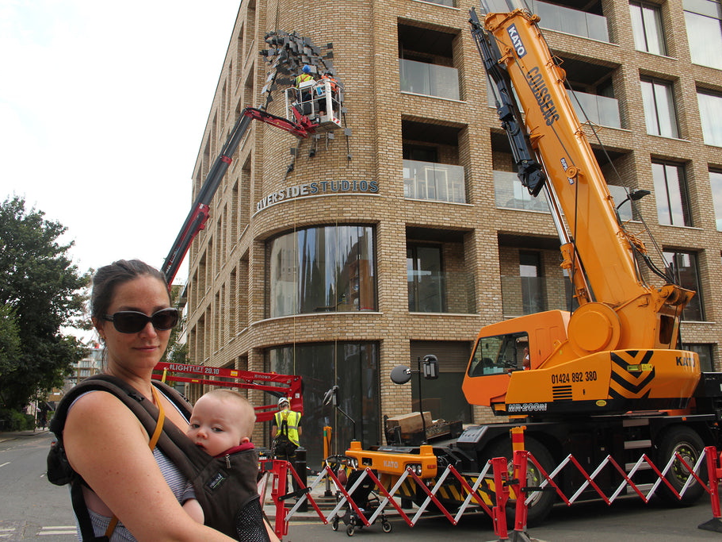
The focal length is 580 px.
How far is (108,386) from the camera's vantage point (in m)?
1.51

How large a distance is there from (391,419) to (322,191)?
9137mm

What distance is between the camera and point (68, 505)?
422 inches

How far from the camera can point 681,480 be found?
31.5ft

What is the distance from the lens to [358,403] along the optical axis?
53.7 feet

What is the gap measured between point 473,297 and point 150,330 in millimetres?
17020

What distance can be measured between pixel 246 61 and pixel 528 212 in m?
14.8

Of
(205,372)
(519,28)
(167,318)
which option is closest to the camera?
(167,318)

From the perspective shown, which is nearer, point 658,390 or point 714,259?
point 658,390

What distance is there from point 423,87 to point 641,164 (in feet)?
27.8

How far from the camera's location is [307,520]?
975cm

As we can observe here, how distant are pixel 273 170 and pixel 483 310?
8187 mm

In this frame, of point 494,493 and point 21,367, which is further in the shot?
point 21,367

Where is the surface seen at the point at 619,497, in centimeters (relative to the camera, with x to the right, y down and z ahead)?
(480, 420, 1064)

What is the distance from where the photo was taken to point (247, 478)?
5.59 ft

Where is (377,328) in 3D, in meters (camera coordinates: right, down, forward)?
(0.48, 1.65, 16.57)

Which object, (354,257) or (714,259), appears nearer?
(354,257)

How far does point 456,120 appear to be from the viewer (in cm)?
1886

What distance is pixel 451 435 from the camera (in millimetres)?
9761

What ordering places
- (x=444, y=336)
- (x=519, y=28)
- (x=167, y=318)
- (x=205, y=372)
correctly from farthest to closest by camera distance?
(x=444, y=336), (x=205, y=372), (x=519, y=28), (x=167, y=318)

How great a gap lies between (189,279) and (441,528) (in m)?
36.6

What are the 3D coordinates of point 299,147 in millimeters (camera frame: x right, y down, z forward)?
(-1941, -3891, 18274)

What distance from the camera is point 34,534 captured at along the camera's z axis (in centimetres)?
798
